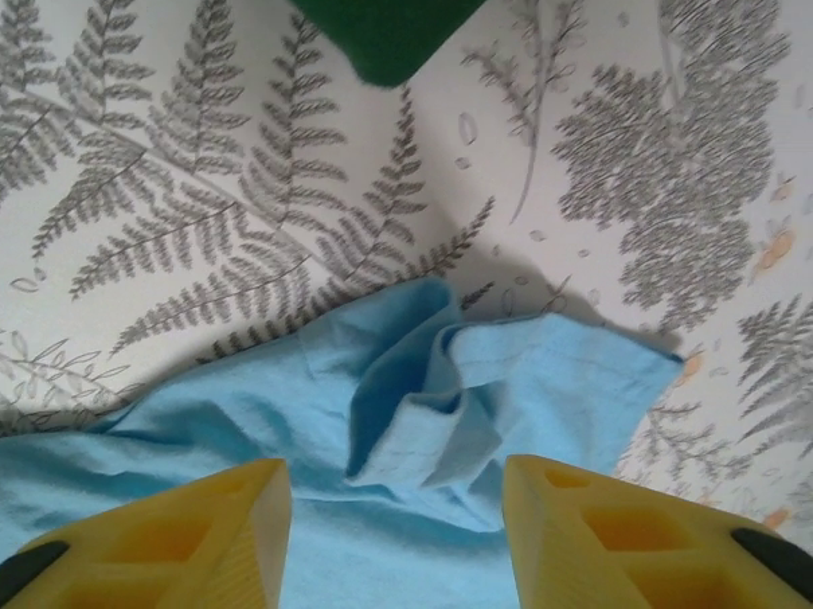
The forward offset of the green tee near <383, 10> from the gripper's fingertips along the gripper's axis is 0.041 meters.
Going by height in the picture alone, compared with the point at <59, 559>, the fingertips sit higher.
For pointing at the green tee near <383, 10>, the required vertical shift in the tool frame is up.
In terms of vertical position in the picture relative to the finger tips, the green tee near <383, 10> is further up.
